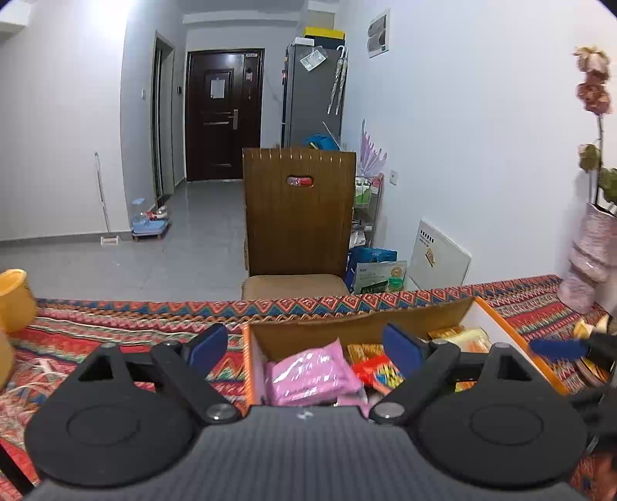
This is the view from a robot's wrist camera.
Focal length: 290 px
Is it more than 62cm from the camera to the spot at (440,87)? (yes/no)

Yes

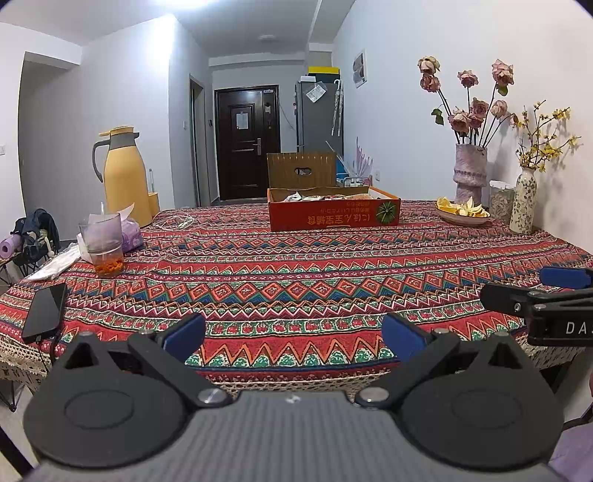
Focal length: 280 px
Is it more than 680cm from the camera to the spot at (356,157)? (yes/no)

No

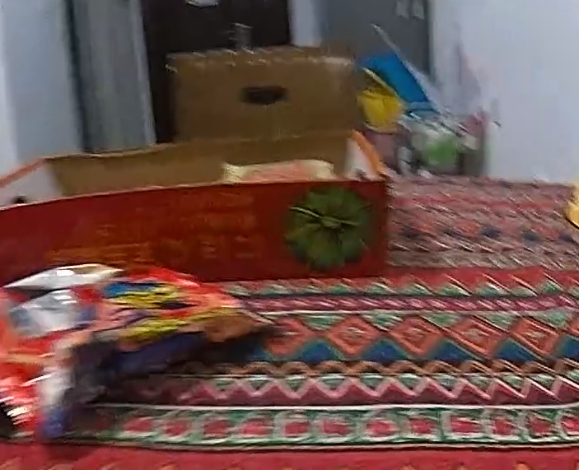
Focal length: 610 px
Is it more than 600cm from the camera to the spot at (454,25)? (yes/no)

No

